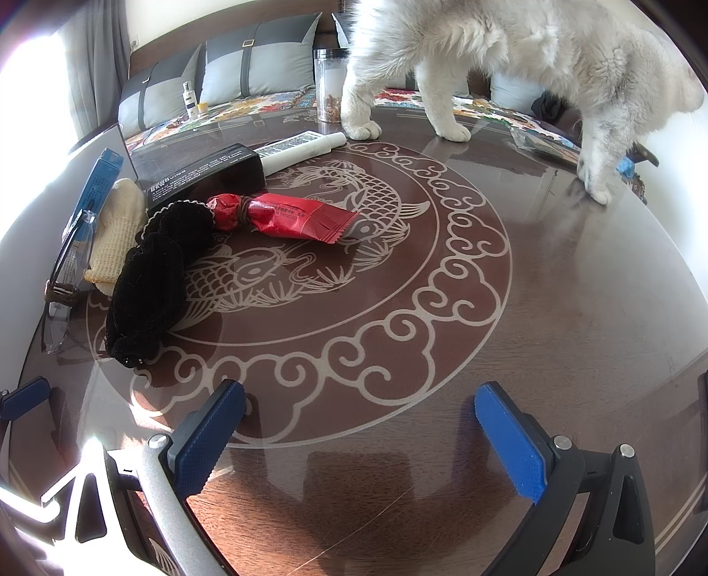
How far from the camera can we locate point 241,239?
175 millimetres

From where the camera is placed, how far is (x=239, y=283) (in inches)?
5.97

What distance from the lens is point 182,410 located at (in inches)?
4.15

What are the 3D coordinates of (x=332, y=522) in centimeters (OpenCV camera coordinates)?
(-1.0, 8.6, 8.2)

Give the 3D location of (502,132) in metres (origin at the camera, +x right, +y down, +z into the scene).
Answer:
(0.251, -0.300, 0.357)

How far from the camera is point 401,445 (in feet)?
0.333

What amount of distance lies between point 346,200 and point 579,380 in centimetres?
20.2

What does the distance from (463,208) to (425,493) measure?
0.197 meters

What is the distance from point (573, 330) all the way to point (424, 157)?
0.724ft

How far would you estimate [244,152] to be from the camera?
19.1cm

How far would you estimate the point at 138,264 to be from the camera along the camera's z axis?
10.5 cm

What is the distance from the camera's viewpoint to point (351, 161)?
0.243 meters

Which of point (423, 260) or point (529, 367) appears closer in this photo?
point (529, 367)

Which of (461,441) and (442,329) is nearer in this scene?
(461,441)

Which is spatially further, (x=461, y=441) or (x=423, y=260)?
(x=423, y=260)

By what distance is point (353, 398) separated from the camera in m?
0.114

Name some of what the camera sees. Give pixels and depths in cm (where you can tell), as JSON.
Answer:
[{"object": "white tube", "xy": [301, 149], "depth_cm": 23.5}, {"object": "round patterned table", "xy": [553, 301], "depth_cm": 14.4}, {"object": "red wrapper", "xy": [288, 215], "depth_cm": 14.8}, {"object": "black box", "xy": [204, 175], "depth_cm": 17.2}, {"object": "white cat", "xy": [509, 53]}]

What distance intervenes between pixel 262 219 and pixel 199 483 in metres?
0.147
